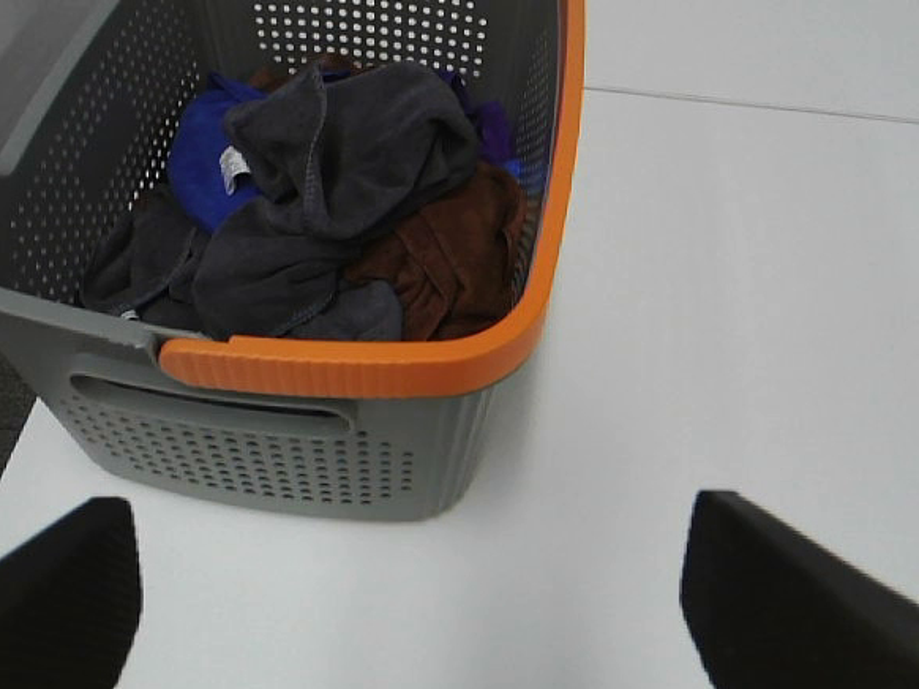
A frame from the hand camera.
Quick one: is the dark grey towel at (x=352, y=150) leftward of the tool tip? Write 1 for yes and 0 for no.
1
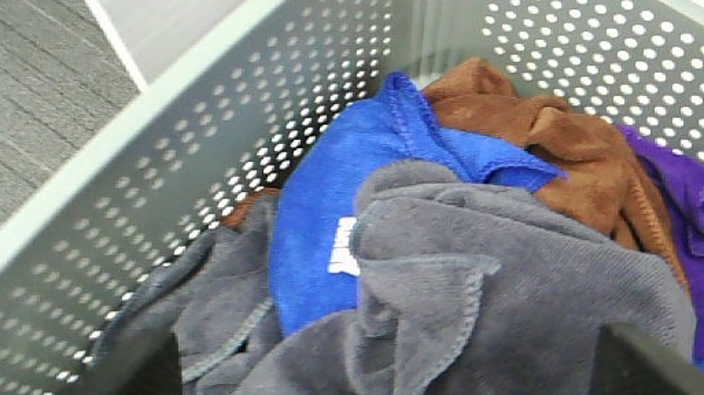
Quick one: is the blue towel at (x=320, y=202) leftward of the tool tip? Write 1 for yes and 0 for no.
1
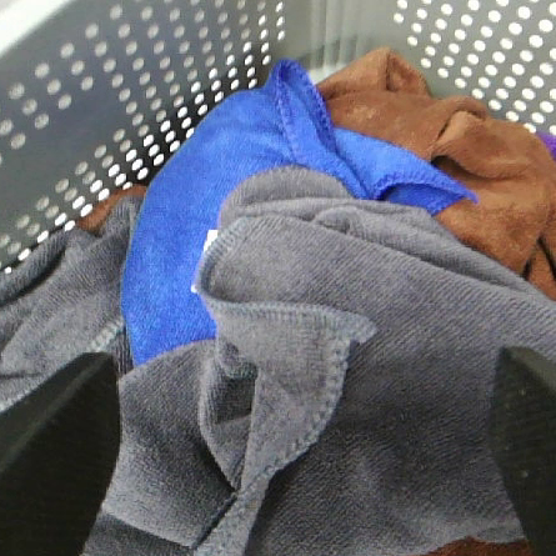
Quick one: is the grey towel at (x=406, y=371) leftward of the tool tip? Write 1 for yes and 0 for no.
0
